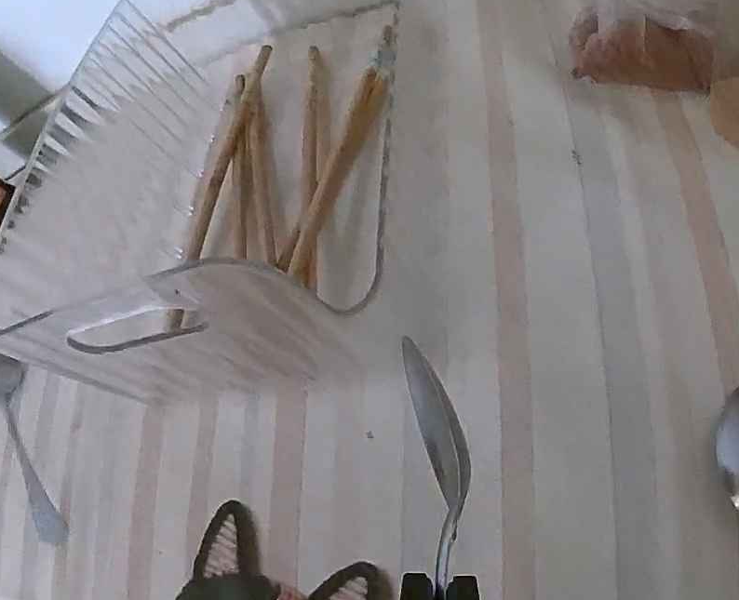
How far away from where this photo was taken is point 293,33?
1.256ft

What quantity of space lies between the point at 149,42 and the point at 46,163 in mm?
126

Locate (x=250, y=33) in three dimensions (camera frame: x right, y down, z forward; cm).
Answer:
(-9.1, -20.2, 39.2)

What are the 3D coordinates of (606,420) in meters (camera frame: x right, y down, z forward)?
(0.085, 0.041, 0.191)

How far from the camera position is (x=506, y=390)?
0.21 m

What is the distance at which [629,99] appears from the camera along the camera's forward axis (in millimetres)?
257

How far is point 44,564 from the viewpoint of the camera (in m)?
0.27

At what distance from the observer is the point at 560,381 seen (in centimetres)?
20.4

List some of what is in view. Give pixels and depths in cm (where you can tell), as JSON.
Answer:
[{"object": "wooden chopsticks", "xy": [313, 160], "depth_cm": 30.6}, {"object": "loose spoon", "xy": [20, 446], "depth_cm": 31.5}, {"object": "steel spoon", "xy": [438, 446], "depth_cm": 15.1}, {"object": "transparent organizer", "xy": [220, 205]}]

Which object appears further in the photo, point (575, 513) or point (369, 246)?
point (369, 246)

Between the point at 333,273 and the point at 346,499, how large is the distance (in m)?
0.10

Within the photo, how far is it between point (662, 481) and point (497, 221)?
5.10 inches

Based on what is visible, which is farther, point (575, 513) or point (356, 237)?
point (356, 237)

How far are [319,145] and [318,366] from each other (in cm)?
13.4

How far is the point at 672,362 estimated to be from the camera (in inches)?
7.53

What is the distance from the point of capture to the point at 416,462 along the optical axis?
0.21 m

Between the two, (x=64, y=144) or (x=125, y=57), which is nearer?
(x=64, y=144)

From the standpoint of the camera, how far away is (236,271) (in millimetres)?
148
